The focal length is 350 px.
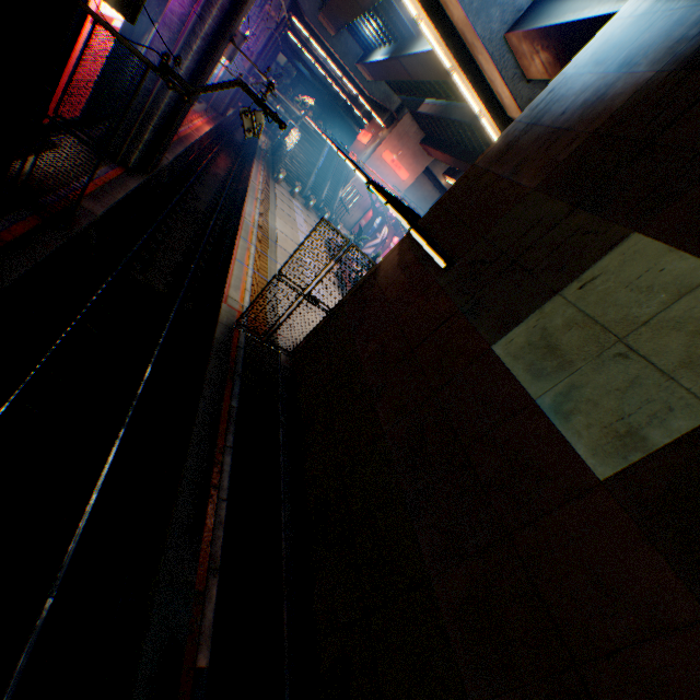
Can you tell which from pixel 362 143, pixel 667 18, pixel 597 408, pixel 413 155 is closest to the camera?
pixel 597 408

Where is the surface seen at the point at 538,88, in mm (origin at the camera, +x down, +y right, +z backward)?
(-11256, 8107, -15039)

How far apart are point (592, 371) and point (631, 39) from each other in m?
8.69

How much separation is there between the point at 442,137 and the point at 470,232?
121 ft

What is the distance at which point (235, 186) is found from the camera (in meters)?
29.3

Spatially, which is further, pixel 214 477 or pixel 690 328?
pixel 214 477

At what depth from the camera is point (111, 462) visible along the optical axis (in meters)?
7.28

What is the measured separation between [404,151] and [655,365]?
1859 inches

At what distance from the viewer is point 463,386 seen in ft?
23.0

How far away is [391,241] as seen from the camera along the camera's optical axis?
35906mm

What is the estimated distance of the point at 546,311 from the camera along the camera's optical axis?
646 centimetres

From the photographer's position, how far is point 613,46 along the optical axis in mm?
8641

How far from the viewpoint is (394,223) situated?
40062 mm

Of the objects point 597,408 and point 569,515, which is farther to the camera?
point 597,408

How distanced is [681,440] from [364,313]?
8.18m

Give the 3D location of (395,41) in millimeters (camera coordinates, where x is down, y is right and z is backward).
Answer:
(-24691, 3627, -27969)

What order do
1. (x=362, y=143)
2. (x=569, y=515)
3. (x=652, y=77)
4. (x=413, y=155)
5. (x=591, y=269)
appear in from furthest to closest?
1. (x=362, y=143)
2. (x=413, y=155)
3. (x=652, y=77)
4. (x=591, y=269)
5. (x=569, y=515)

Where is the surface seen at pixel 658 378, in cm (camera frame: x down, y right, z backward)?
(39, 416, -471)

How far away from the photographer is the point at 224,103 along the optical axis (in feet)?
128

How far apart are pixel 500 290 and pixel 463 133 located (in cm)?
3254

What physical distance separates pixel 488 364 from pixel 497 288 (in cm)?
188

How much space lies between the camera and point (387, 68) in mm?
29734

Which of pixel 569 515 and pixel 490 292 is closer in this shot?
pixel 569 515
